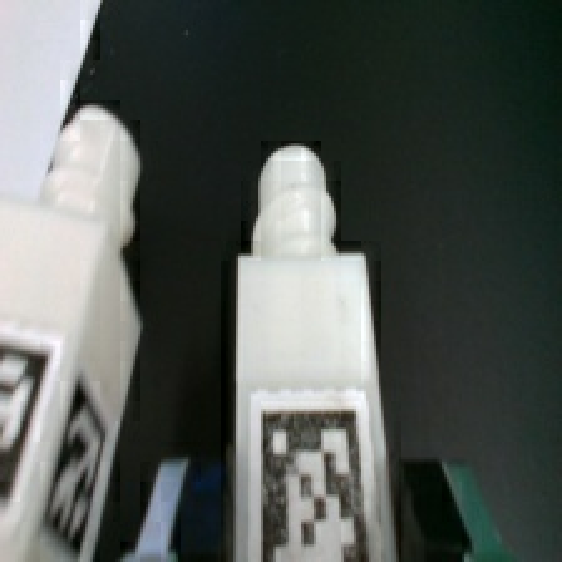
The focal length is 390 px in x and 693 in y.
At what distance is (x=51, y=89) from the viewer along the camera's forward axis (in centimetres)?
15.0

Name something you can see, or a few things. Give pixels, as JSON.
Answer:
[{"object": "white leg", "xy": [312, 314]}]

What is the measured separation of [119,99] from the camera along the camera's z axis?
0.494ft

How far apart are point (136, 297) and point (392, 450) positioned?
0.081 m

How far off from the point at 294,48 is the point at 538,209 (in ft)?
0.328

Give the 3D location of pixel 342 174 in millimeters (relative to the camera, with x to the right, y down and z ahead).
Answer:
(21, -21, 146)

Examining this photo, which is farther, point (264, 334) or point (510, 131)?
point (510, 131)

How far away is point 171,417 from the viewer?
0.112 metres

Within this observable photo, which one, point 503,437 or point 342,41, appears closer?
point 503,437

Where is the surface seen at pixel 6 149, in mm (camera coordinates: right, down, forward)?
(-98, -25, 139)

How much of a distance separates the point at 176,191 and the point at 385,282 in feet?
0.241

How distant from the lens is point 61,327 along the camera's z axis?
86 millimetres

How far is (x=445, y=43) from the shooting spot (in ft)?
0.572

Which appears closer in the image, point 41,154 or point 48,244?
point 48,244

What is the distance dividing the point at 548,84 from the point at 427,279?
0.088m

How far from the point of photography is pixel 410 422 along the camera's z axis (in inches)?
4.59

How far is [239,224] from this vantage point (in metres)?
0.136

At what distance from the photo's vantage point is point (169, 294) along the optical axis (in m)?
0.125
